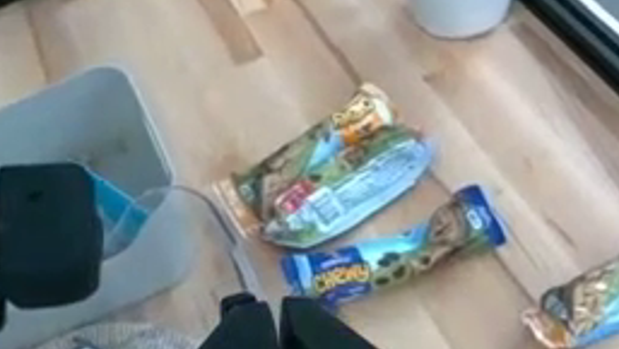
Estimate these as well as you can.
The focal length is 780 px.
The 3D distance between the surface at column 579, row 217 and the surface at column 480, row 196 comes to 0.060 m.
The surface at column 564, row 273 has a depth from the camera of 0.463 m.
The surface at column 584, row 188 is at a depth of 0.497 m.
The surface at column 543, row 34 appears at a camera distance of 0.582 m.
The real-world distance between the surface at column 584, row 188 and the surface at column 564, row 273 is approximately 0.062 m.
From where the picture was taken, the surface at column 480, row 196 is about 0.476 m away.
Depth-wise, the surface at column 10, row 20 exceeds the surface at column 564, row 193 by 0.193 m.
